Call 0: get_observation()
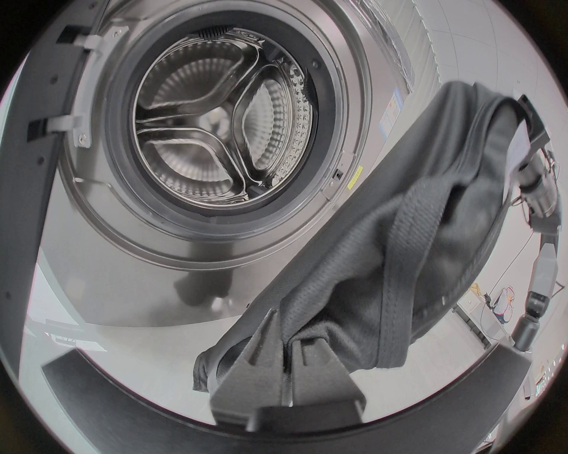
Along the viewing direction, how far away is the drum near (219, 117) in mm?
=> Depth: 336 mm.
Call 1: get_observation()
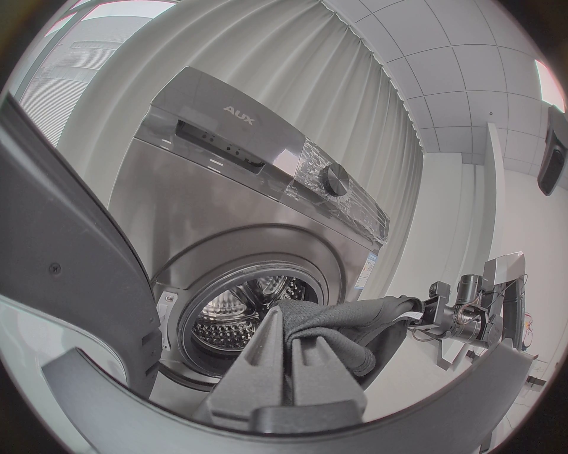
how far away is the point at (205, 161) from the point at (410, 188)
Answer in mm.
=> Close to 2457 mm.
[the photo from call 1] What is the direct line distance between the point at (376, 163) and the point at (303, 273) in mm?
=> Close to 1329 mm.
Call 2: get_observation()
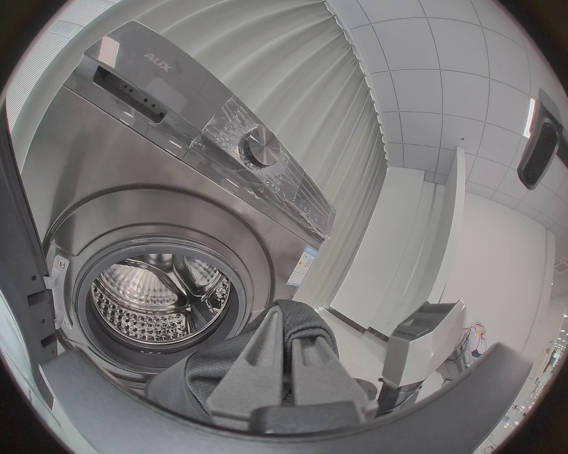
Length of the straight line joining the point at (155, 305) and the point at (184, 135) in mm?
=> I get 565 mm.
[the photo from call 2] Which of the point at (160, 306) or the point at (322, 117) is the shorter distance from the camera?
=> The point at (160, 306), it seems.
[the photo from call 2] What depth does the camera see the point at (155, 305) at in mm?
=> I'd say 399 mm.
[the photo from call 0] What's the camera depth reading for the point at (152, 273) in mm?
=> I'd say 188 mm.
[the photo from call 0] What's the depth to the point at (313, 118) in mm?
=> About 248 mm.
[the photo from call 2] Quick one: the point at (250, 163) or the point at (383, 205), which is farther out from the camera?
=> The point at (383, 205) is the more distant one.
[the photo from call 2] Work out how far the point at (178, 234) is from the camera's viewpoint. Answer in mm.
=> Somewhere near 184 mm.
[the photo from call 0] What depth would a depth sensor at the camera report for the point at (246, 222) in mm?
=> About 242 mm from the camera.
